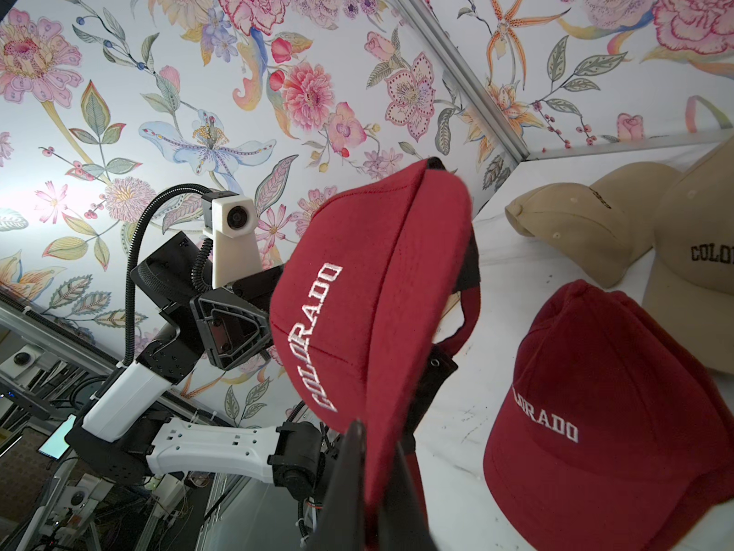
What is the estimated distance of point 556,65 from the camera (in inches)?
21.74

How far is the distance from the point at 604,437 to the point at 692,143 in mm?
470

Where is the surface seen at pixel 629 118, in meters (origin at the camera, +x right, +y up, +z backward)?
(0.461, 0.257, -0.527)

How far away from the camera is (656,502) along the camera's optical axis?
0.25m

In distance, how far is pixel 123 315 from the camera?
28.14 inches

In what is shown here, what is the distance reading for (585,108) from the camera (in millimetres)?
574

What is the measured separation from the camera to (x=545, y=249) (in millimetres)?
529

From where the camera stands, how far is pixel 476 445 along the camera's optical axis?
42.3 centimetres

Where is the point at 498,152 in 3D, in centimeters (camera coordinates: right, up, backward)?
(34.9, 30.5, -80.6)

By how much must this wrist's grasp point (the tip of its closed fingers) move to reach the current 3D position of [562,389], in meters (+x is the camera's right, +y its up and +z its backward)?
(0.170, -0.045, -0.174)

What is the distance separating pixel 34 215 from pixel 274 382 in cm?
61.0

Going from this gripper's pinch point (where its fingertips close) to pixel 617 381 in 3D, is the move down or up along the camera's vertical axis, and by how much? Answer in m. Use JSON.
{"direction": "down", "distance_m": 0.033}

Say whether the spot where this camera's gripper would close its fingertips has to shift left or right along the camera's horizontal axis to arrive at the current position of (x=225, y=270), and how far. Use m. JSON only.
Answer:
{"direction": "left", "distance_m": 0.130}

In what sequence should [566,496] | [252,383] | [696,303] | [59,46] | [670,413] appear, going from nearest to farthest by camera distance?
[670,413] → [566,496] → [696,303] → [59,46] → [252,383]

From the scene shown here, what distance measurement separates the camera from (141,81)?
0.61 metres

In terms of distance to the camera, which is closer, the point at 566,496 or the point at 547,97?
the point at 566,496

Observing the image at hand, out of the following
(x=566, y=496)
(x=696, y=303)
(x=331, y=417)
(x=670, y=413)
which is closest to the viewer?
(x=331, y=417)

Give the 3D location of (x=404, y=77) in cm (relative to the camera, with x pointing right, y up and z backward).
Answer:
(9.0, 44.2, -72.1)

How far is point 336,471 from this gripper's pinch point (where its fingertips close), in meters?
0.02

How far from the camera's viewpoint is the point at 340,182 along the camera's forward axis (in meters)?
0.75

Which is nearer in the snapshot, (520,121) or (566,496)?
(566,496)

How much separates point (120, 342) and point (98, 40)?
1.932 feet

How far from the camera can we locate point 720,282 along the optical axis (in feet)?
0.97

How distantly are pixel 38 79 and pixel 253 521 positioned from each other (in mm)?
959

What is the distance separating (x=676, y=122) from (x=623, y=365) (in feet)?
1.52

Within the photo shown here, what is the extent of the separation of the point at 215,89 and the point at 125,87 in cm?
16.8

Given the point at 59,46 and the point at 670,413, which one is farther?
the point at 59,46
